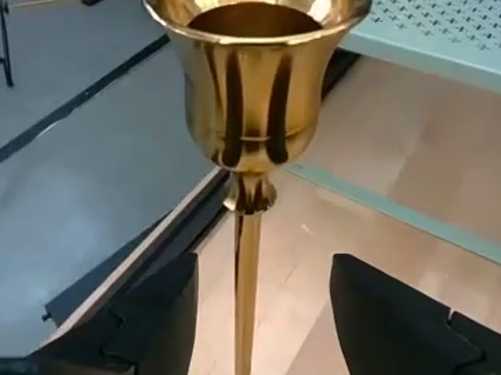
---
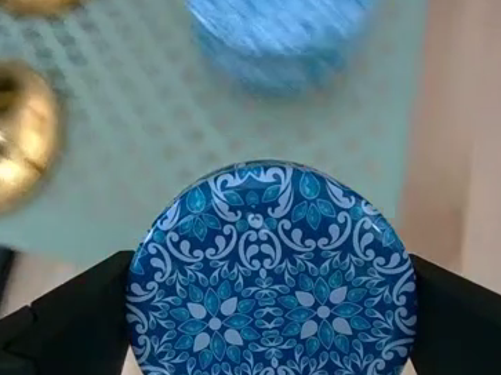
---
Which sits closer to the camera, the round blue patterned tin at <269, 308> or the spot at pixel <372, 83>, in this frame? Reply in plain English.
The round blue patterned tin at <269, 308>, it seems.
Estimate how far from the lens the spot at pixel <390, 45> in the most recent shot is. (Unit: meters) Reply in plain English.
0.173 metres.
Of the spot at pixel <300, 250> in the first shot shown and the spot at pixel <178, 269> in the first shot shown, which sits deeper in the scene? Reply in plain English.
The spot at pixel <300, 250> in the first shot shown is the farther one.
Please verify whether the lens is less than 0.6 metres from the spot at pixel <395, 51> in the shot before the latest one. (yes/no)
yes
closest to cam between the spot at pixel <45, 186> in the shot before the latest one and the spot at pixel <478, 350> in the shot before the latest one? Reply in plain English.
The closer one is the spot at pixel <478, 350> in the shot before the latest one.
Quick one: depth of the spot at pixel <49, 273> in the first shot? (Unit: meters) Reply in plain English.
Its depth is about 1.258 metres.
